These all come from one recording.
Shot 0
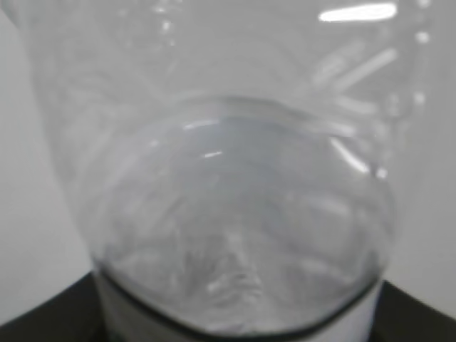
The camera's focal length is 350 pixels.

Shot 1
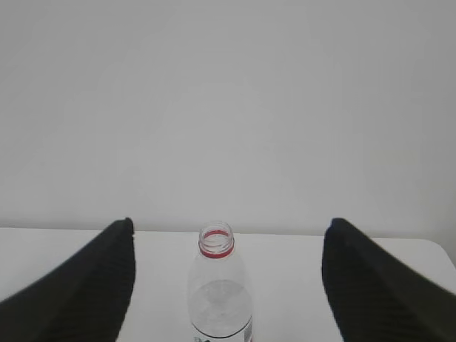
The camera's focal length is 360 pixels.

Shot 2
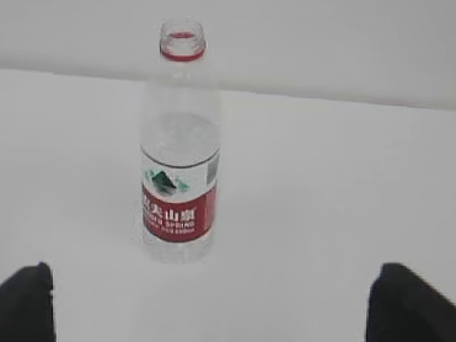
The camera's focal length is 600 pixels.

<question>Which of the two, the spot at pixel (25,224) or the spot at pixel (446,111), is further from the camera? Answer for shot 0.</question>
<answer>the spot at pixel (446,111)</answer>
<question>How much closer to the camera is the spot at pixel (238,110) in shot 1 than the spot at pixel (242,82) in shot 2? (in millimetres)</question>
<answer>218mm</answer>
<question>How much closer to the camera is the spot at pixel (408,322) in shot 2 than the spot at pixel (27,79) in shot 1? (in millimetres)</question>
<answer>406mm</answer>
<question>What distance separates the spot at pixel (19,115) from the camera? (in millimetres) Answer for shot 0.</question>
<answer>360mm</answer>
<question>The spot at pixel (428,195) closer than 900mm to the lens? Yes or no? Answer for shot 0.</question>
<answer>yes</answer>
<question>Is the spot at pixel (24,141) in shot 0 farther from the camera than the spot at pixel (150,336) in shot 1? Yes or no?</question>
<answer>no</answer>
